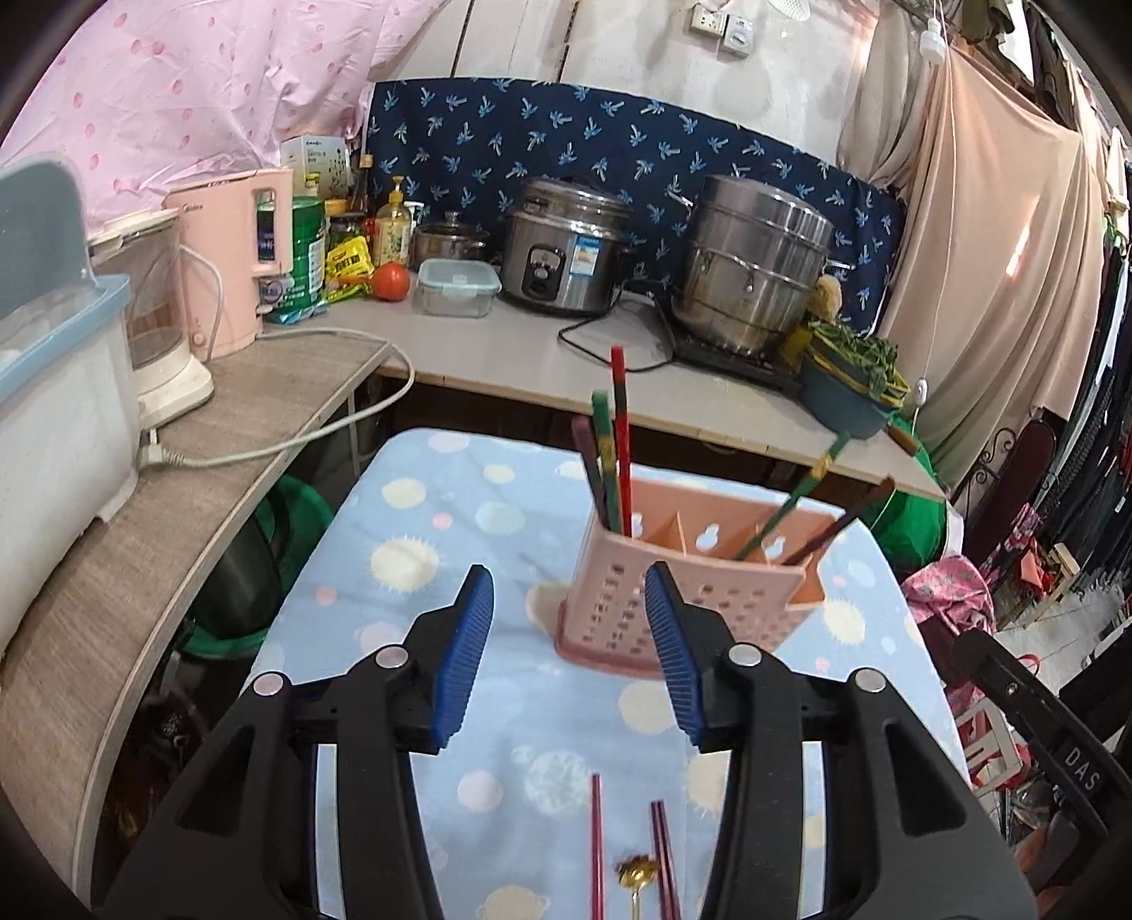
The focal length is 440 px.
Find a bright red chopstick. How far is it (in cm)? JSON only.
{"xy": [615, 352], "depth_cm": 24.8}
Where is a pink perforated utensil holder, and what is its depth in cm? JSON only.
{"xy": [693, 531], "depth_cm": 30.5}
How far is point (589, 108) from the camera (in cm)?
77.8
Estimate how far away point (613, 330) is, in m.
0.843
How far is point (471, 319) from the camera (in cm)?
74.2
